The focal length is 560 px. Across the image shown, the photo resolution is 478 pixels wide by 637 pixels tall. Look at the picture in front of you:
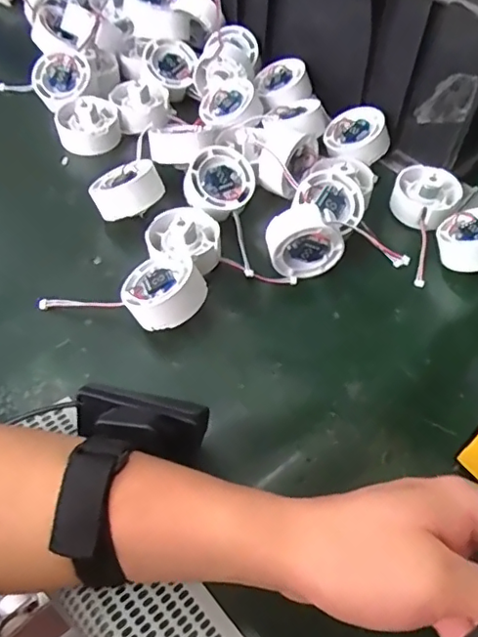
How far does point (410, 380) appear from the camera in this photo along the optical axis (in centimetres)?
37.4

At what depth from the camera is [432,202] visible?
466mm

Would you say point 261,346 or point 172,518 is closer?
point 172,518

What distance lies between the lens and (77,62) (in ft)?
1.730

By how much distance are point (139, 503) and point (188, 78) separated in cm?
44.2

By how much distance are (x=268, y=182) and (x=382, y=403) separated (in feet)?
0.690

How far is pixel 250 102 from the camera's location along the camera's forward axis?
1.683ft

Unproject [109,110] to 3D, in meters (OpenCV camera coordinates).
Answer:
(-0.119, -0.192, 0.534)

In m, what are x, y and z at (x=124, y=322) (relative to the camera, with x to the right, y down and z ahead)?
(-0.081, 0.003, 0.398)

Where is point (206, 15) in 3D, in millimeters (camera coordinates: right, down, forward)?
(-32, -308, 587)

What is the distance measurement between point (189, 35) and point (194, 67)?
4.4cm

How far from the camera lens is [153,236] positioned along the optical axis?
1.408ft

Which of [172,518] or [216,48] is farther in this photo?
[216,48]

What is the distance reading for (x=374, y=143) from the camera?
48.6cm

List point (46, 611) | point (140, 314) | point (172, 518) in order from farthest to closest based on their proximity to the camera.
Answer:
point (46, 611) → point (140, 314) → point (172, 518)

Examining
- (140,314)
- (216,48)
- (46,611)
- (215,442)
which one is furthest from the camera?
(46,611)

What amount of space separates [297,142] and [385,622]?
0.351m

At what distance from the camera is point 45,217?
477 millimetres

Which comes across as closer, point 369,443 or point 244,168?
point 369,443

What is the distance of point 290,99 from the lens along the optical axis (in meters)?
0.534

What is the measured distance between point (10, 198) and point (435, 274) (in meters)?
0.356

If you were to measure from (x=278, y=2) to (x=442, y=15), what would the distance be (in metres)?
0.187

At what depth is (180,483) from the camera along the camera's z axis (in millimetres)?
253
